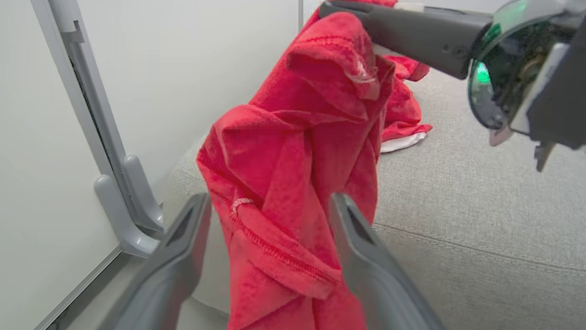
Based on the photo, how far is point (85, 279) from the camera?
558mm

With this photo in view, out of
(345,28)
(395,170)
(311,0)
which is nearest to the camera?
(345,28)

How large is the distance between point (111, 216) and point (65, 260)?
0.367ft

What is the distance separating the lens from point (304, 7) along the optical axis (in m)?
1.439

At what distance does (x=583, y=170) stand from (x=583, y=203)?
7.1 centimetres

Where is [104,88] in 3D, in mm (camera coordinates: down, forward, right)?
(-140, 552, -343)

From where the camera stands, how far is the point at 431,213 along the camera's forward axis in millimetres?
302

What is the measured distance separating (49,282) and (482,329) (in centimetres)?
62.3

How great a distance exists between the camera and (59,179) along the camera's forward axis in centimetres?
48.9

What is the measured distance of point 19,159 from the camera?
0.424 m

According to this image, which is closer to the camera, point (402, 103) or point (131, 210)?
point (402, 103)

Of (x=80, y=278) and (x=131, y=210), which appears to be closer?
(x=80, y=278)

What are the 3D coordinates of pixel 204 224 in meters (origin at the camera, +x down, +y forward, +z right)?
(0.018, 0.094, -0.028)

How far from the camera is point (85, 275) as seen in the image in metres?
0.557

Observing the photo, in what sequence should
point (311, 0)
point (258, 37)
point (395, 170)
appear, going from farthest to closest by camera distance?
point (311, 0) > point (258, 37) > point (395, 170)

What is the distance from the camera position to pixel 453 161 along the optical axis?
348 millimetres

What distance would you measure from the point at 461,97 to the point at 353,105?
1.332ft

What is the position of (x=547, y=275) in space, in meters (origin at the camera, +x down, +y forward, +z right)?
(0.093, 0.260, 0.216)

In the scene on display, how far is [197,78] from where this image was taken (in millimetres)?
802

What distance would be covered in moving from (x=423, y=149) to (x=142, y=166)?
0.558 meters

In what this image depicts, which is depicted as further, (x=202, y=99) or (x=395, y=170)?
(x=202, y=99)

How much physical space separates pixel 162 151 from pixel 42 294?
14.40 inches

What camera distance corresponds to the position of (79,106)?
0.508 metres
